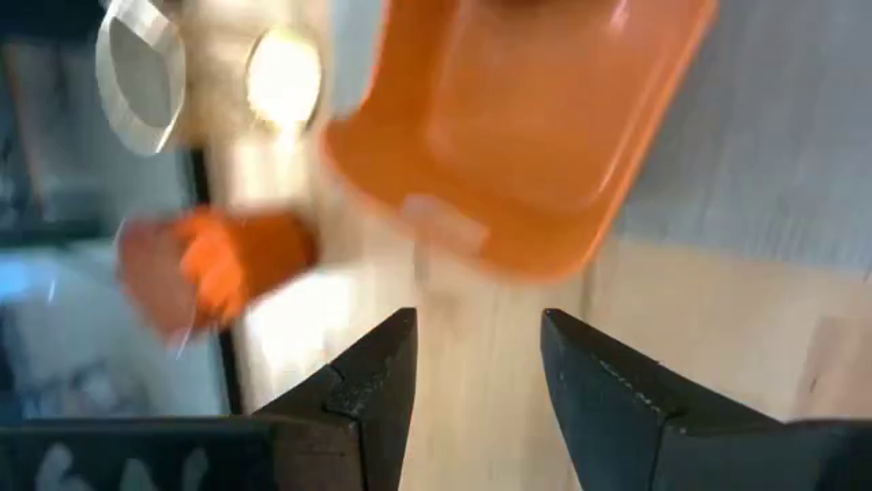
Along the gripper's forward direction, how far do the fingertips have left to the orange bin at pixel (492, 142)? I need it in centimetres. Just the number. 16.0
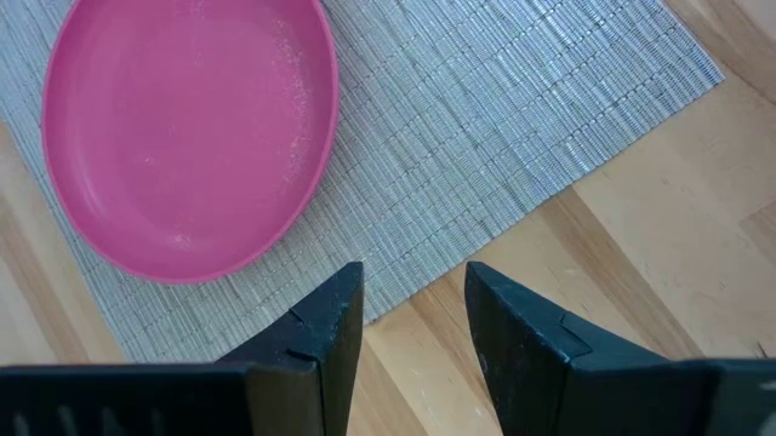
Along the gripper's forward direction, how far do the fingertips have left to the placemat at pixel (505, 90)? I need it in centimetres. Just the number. 10.6
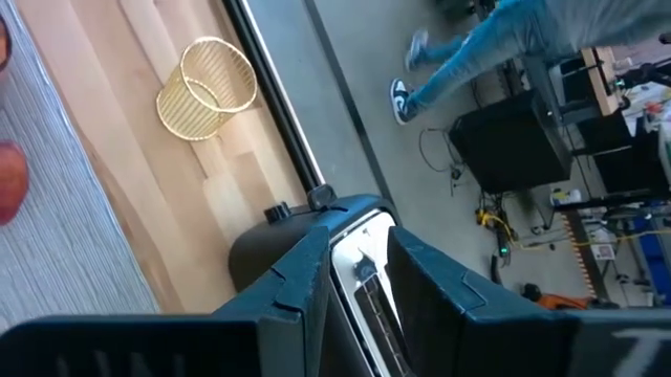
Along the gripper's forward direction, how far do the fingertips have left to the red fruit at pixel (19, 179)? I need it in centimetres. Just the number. 16.2
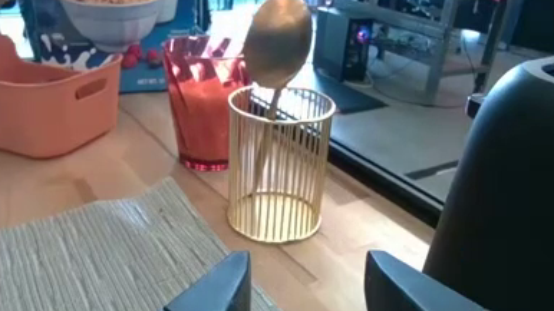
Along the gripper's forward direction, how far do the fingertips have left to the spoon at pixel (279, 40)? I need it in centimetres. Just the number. 21.3
